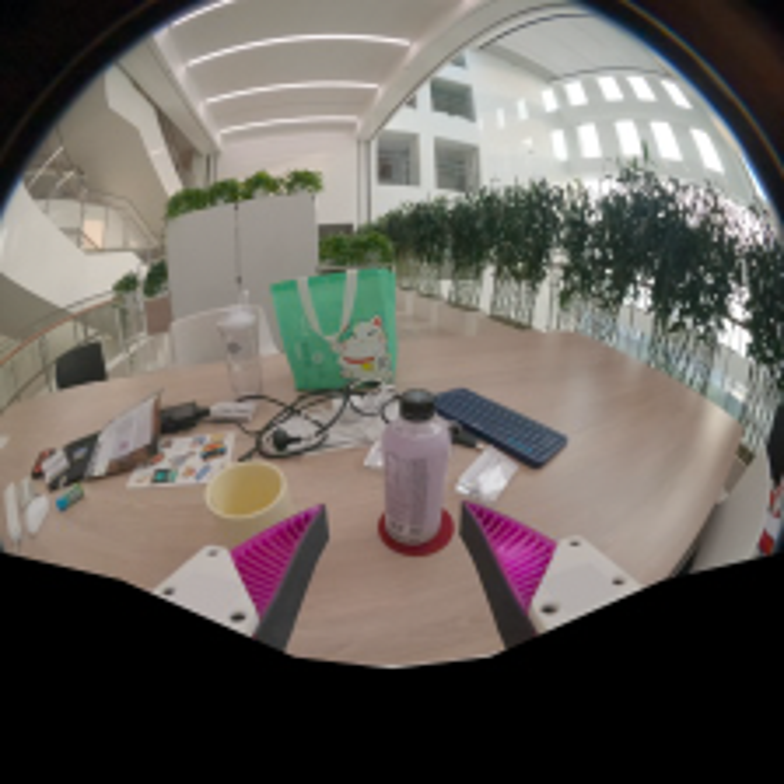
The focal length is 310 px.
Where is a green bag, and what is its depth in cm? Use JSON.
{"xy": [337, 330], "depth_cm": 62.8}
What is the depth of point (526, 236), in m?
2.462
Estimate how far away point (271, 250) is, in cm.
249.9
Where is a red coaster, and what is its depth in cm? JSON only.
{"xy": [446, 526], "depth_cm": 33.5}
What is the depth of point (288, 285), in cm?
59.4
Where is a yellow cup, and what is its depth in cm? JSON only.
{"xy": [250, 495], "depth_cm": 32.2}
